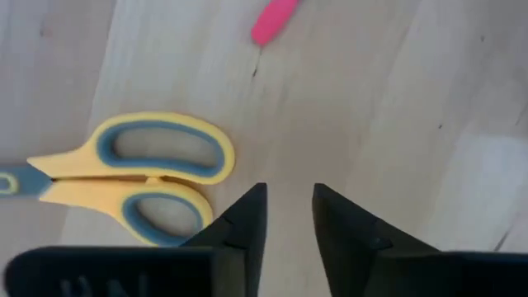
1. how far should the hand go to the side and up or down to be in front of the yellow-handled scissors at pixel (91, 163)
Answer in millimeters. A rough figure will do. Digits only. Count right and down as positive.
[-101, -2]
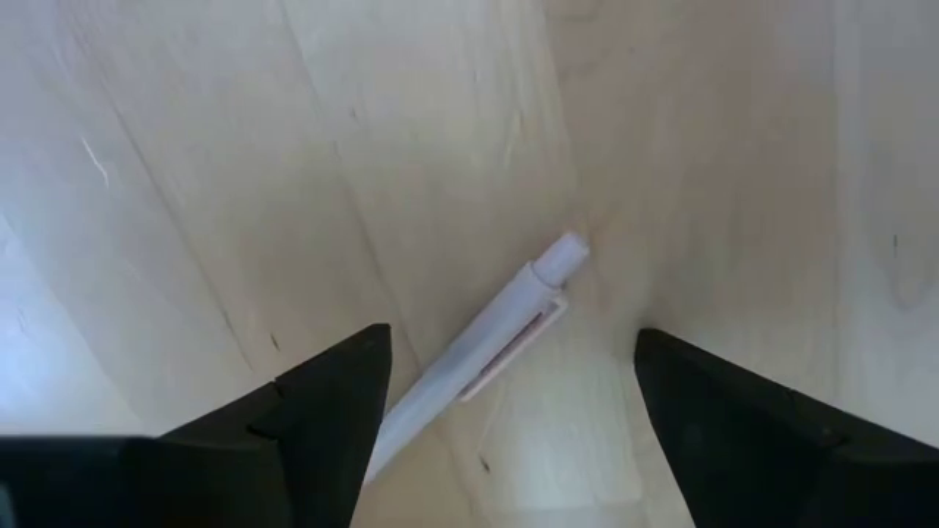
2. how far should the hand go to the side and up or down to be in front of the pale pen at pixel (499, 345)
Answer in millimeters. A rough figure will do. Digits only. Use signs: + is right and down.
[-4, -3]
